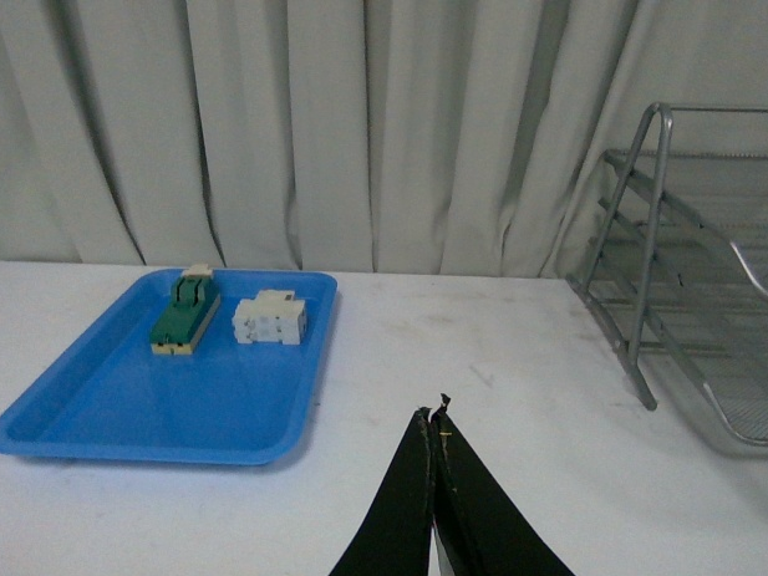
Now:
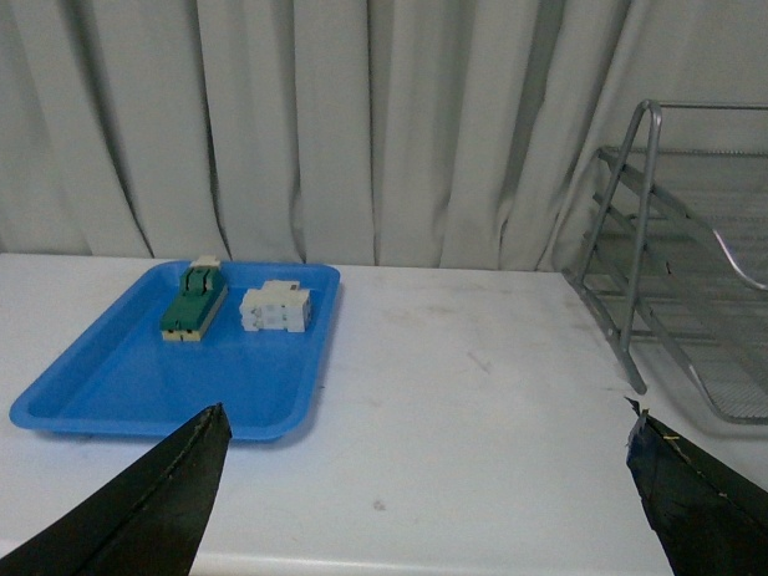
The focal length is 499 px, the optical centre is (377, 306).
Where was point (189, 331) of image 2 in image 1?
[180, 344]
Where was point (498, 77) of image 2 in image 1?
[501, 79]
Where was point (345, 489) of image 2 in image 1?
[341, 517]
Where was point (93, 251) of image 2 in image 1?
[83, 258]
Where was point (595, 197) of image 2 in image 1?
[601, 202]
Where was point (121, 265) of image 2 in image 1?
[111, 273]
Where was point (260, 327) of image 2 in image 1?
[254, 340]
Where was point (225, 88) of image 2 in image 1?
[217, 91]
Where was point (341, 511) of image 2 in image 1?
[337, 542]
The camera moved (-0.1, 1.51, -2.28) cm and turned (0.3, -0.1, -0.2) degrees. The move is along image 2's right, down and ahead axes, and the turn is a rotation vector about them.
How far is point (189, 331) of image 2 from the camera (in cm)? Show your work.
Same point in image 1: (180, 344)
Lens distortion: small
Without the rotation = (180, 344) rotated by (-0.3, 0.1, 0.2) degrees = (181, 346)
Parallax in y = 346 - 331 = 15 px
Pixels from centre = 346 - 306 = 40 px
Depth = (focal length * move down - pixels from centre * move ahead) / parallax = (499 * 1.51 - 40 * (-2.28)) / 15 = (753.49 - (-91.2)) / 15 = 844.69 / 15 = 56.3 cm
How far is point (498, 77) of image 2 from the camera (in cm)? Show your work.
Same point in image 1: (501, 79)
Lens distortion: small
Without the rotation = (501, 79) rotated by (-0.3, 0.1, 0.2) degrees = (502, 82)
Parallax in y = 82 - 77 = 5 px, too small to triangulate
Estimated depth ~ 57.6 cm
